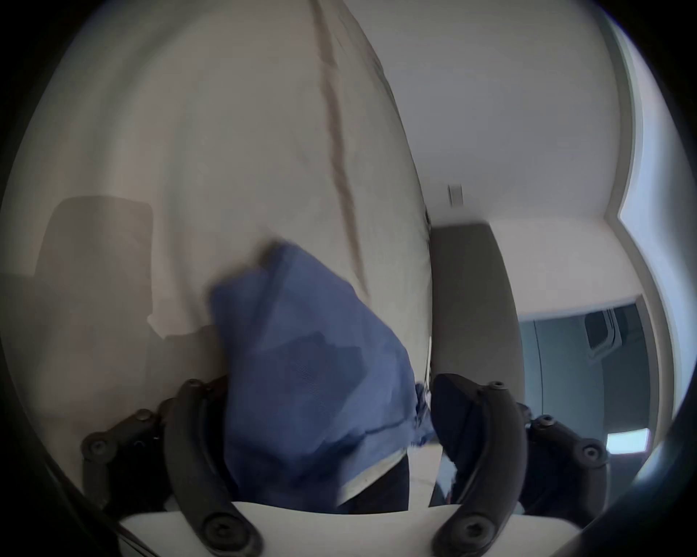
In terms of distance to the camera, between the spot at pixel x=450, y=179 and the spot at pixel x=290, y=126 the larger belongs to the spot at pixel x=450, y=179.
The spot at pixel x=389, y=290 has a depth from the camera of 39.2 centimeters.
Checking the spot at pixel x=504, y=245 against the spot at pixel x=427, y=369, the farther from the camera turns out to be the spot at pixel x=504, y=245.
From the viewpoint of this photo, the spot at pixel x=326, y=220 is 20.5 centimeters away.
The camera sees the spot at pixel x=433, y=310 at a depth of 108.8 centimeters.
